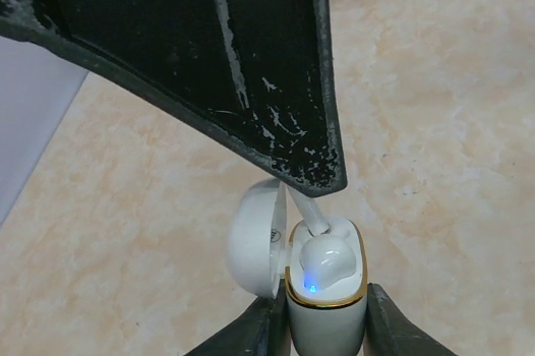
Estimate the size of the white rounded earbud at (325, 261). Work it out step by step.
Real span ≈ 1.4 cm
Edge pixels: (301, 265), (355, 258)
Span in pixels = √((355 - 301)² + (265 - 258)²) = 54 px
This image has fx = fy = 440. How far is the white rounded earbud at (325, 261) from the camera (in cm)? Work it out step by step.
Distance = focal length · real span / span in pixels = 440 · 1.4 / 54 = 11.4 cm
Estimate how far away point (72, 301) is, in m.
0.416
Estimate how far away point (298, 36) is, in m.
0.106
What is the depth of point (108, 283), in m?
0.415
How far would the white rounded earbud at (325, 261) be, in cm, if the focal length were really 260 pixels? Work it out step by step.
Distance = focal length · real span / span in pixels = 260 · 1.4 / 54 = 6.7 cm
